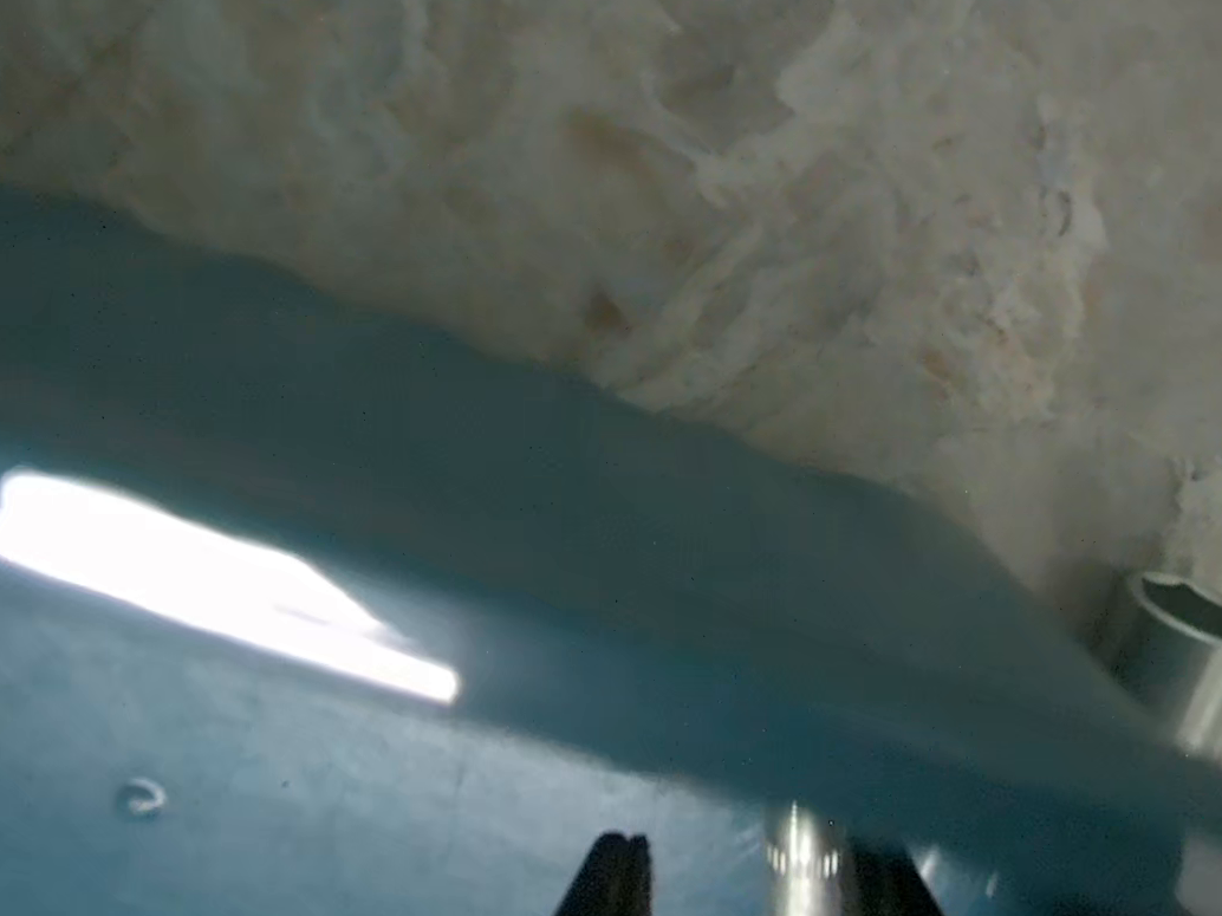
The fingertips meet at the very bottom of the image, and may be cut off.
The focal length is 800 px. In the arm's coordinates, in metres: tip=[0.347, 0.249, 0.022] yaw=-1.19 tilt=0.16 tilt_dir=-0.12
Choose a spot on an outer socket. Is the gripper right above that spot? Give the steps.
Outer socket: pixel (1181, 643)
Where the gripper would land: (722, 789)
Offset right in the picture ~ 0.053 m
Offset up in the picture ~ 0.025 m
Picture right, in the arm's axes = (cos(yaw), sin(yaw)) = (cos(-1.19), sin(-1.19)) = (0.372, -0.928)
Picture up, in the arm's axes = (-sin(yaw), cos(yaw)) = (0.928, 0.372)
Move = offset right * picture right + offset up * picture up = 0.053 * (0.372, -0.928) + 0.025 * (0.928, 0.372) = (0.043, -0.040) m
Target = tip + move = (0.347, 0.249) + (0.043, -0.040) = (0.390, 0.209) m
Length of the move = sqrt(0.043**2 + (-0.040)**2) = 0.059 m
Lined up (within 0.02 m)? 0.059 >= 0.02, so no
